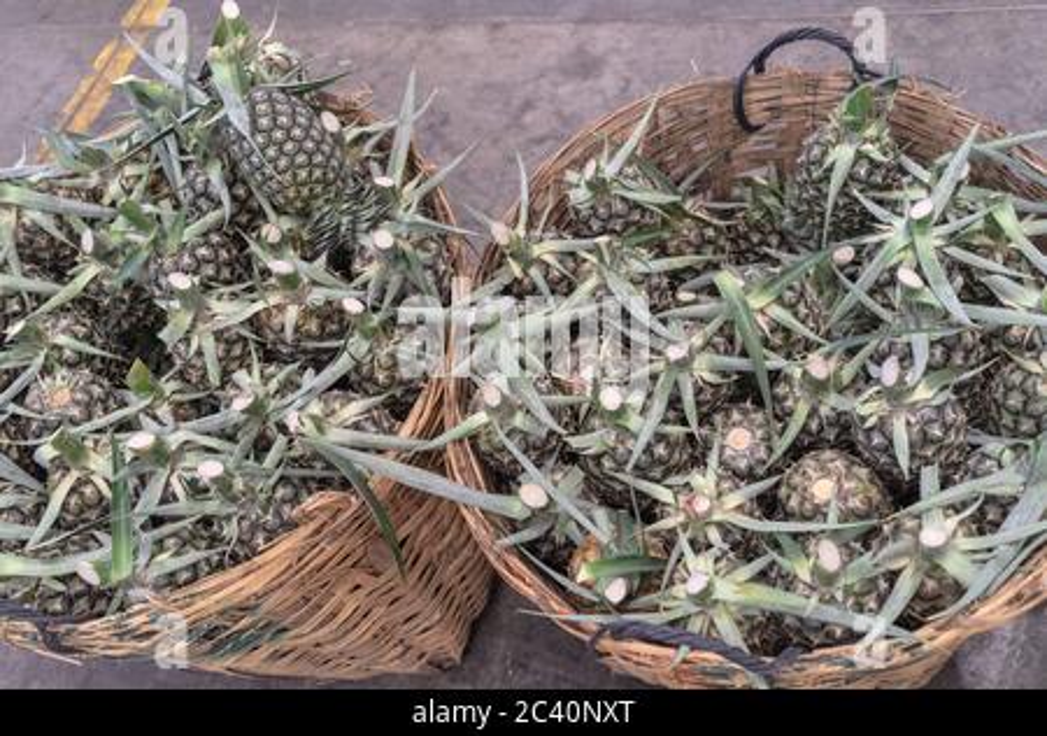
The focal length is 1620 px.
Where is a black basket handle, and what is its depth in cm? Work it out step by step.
Position in the image: (696, 646)
Opposite edges: (601, 627), (787, 664)
Size in pixels = sqrt((787 - 601)**2 + (664 - 627)**2) = 190 px
Real size ~ 17.9 cm
Distance = focal length * real size / size in pixels = 1620 * 17.9 / 190 = 152.6 cm
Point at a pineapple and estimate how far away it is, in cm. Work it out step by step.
Position in the image: (859, 178)
Opposite edges: (806, 243), (880, 101)
Size in pixels = sqrt((880 - 806)**2 + (243 - 101)**2) = 160 px
Real size ~ 18.0 cm
Distance = focal length * real size / size in pixels = 1620 * 18.0 / 160 = 182.2 cm
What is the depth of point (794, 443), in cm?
174.3
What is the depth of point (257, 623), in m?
1.690
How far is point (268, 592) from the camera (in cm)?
165.7
